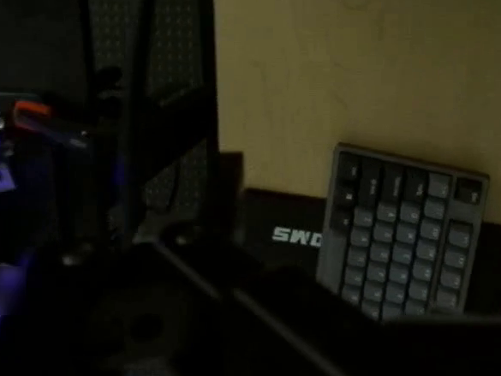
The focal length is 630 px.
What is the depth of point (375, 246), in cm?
54.8
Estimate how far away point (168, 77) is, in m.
1.424
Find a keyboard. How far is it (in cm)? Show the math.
Pixel: (402, 204)
Edge pixels: (324, 224), (474, 254)
Size in the image = √((474 - 324)² + (254 - 224)²) = 153 px
True size ≈ 13.0 cm
Distance = focal length × true size / size in the image = 630 × 13.0 / 153 = 53.5 cm
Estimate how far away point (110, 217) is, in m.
0.700
